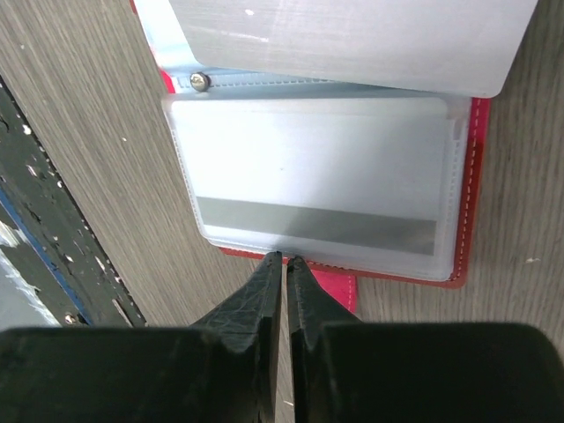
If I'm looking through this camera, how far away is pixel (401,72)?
0.089 meters
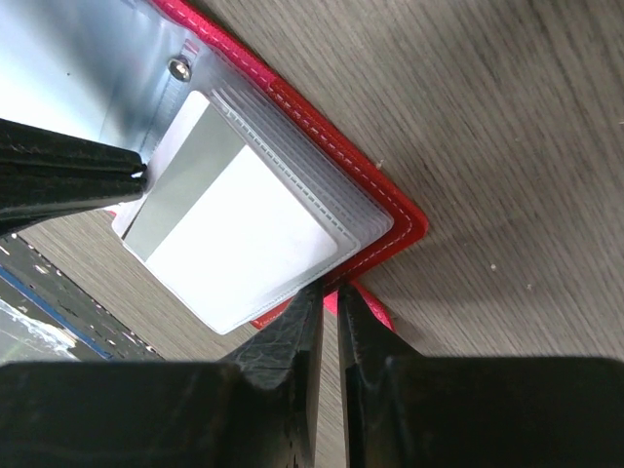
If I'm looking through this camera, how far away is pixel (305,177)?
0.106 meters
